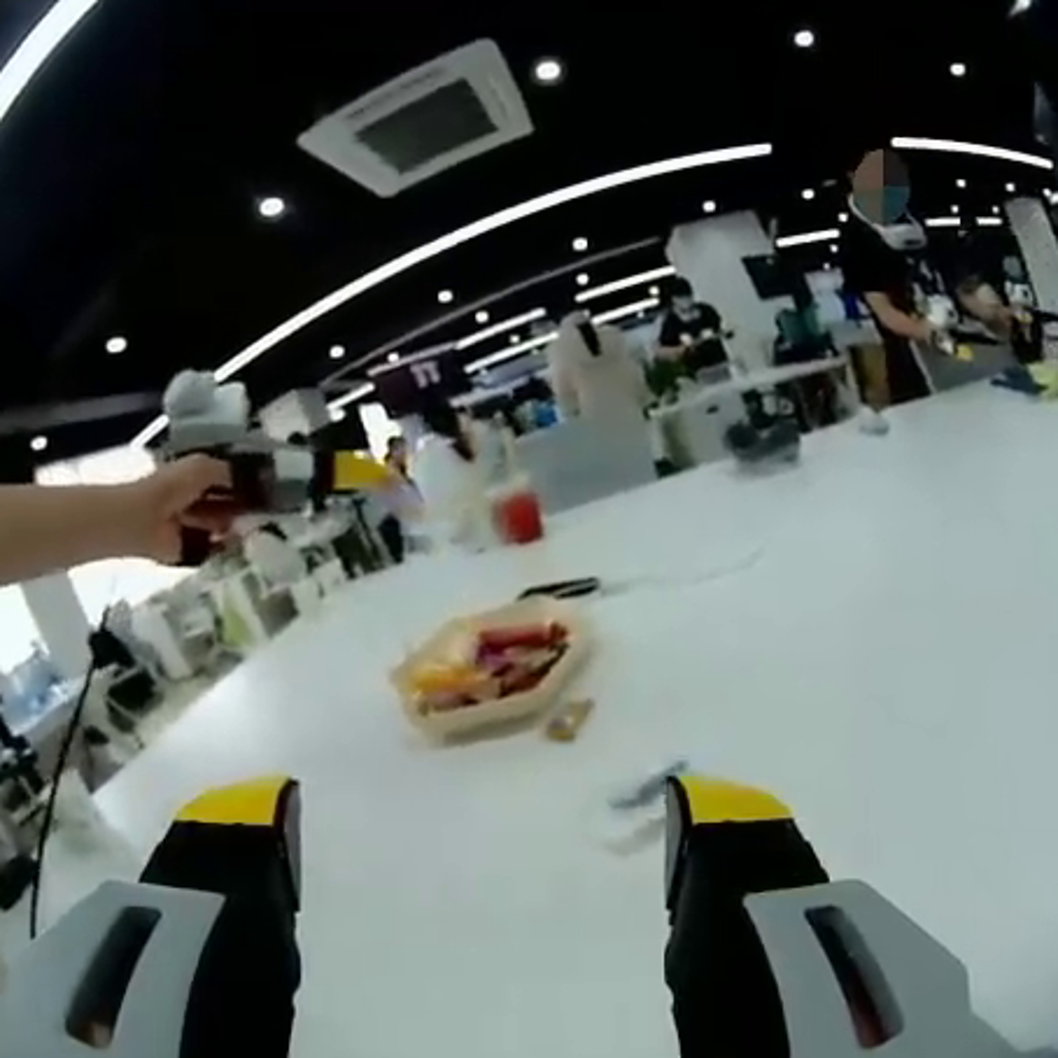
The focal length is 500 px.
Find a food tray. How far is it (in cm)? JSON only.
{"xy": [446, 644], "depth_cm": 55.4}
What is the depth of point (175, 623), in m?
3.958
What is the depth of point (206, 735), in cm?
60.9
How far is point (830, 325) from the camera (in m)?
3.861
